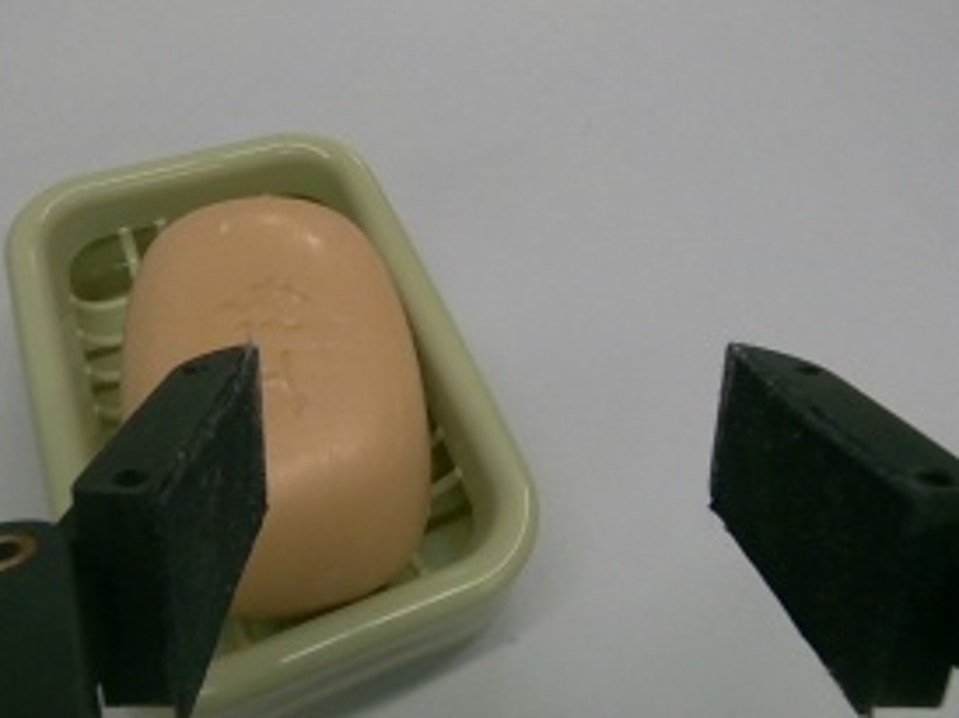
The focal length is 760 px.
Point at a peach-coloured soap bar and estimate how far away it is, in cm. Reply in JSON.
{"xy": [264, 274], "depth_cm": 15.0}
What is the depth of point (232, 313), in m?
0.14
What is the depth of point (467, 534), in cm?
15.5
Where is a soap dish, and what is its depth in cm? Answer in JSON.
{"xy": [288, 663], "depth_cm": 12.4}
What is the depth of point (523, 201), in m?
0.23
